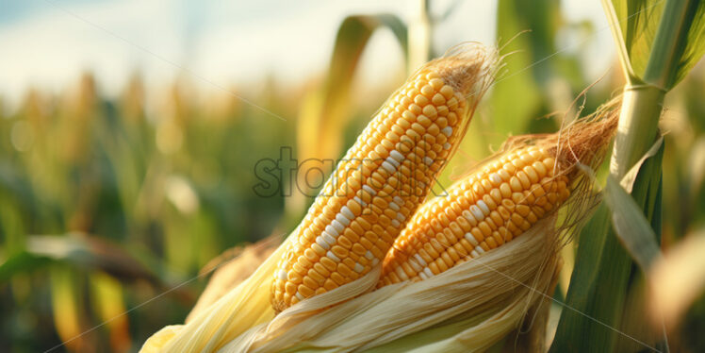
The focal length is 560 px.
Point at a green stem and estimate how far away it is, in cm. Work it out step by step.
Pixel: (636, 126)
Edge pixels: (617, 179), (650, 85)
Size in pixels = sqrt((650 - 617)^2 + (179 - 85)^2) = 100 px
Physical size ≈ 5.1 cm
Distance = focal length * physical size / size in pixels = 560 * 5.1 / 100 = 28.6 cm
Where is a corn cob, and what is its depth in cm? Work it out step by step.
Pixel: (381, 178)
Edge pixels: (279, 310), (481, 48)
Size in pixels = sqrt((481 - 279)^2 + (310 - 48)^2) = 331 px
Physical size ≈ 17.9 cm
Distance = focal length * physical size / size in pixels = 560 * 17.9 / 331 = 30.3 cm
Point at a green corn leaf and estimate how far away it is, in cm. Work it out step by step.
Pixel: (336, 96)
Edge pixels: (282, 225), (374, 15)
Size in pixels = sqrt((374 - 282)^2 + (225 - 15)^2) = 229 px
Physical size ≈ 18.5 cm
Distance = focal length * physical size / size in pixels = 560 * 18.5 / 229 = 45.2 cm
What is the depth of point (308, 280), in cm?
30.8
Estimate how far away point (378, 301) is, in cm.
31.0
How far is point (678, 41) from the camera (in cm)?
28.1
